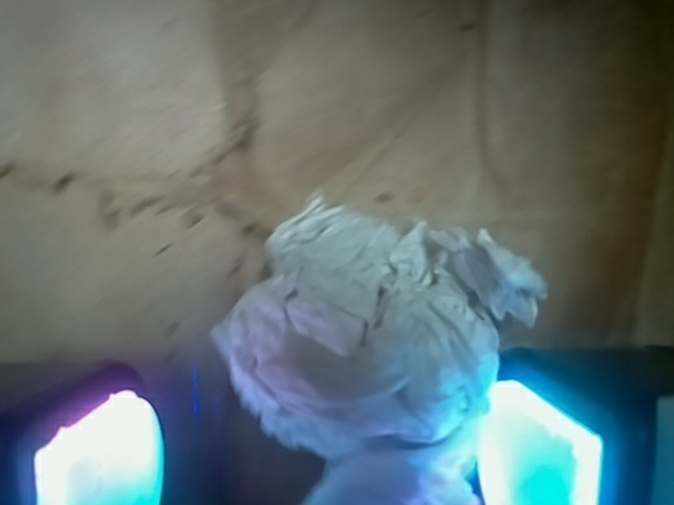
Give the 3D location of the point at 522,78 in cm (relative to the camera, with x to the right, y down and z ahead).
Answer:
(3.9, -3.6, 8.9)

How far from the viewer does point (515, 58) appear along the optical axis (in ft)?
0.29

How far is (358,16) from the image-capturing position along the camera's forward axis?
8.5 centimetres

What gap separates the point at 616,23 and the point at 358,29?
0.06m

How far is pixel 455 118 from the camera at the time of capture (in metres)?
0.09

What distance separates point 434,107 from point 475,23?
20 millimetres

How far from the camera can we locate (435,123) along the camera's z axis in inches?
3.46

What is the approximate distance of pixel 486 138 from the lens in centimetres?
8.8

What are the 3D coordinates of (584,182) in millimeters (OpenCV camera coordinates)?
(51, -14, 90)

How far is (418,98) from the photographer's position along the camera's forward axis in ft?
0.29

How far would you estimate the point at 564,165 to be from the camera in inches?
3.51

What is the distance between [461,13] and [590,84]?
0.102ft

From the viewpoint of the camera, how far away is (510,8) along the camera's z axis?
3.45 inches

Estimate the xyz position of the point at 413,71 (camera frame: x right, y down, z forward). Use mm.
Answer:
(16, -37, 87)

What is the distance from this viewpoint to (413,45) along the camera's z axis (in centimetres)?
8.7
